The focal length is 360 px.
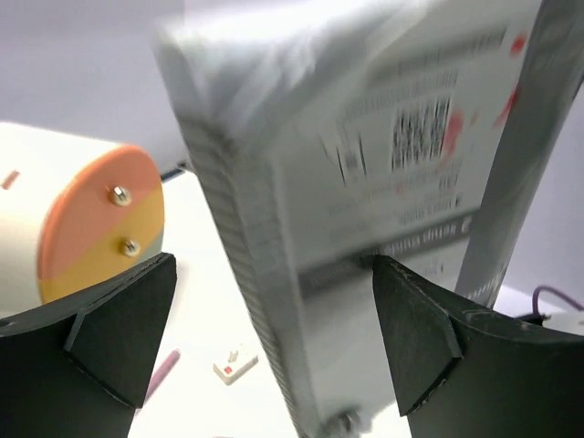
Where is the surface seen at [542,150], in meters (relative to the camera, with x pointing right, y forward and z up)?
(0.105, 0.144, 0.029)

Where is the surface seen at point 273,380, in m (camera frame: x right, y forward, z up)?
(-0.016, 0.469, -0.208)

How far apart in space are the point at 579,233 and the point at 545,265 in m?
0.079

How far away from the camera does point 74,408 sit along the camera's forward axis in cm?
8.0

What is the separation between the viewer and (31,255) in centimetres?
31.6

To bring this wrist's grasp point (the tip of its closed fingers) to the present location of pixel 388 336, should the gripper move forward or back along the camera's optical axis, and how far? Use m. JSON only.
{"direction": "back", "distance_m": 0.023}

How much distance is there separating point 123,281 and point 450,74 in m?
0.117

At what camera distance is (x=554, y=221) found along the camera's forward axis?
588 millimetres

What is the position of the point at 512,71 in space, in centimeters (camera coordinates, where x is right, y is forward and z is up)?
(7.4, 11.5, 4.9)

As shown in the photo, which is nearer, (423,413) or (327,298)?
(423,413)

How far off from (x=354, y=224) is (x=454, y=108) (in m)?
0.050

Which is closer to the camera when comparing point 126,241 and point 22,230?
point 22,230

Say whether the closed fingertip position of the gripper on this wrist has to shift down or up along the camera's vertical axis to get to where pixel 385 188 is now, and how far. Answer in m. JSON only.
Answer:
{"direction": "up", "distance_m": 0.029}

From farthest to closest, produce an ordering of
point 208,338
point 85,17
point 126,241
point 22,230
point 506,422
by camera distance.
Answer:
point 85,17
point 208,338
point 126,241
point 22,230
point 506,422

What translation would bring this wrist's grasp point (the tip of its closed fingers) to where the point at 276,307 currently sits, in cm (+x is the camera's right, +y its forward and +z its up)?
(0.2, -1.3, -1.6)

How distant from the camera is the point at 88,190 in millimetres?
352

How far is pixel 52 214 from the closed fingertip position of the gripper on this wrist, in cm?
26.9

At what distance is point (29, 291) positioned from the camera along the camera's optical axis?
327mm

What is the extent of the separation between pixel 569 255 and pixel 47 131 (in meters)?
0.799

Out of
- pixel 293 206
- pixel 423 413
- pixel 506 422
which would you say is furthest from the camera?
pixel 293 206

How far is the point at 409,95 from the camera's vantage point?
0.106m

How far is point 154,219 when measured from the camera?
1.639ft

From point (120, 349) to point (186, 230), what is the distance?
61.1 cm

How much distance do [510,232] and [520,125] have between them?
0.057 meters

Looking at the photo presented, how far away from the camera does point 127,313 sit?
0.344 ft

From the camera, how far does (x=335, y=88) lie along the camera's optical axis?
100mm

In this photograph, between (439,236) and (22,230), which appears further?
(22,230)
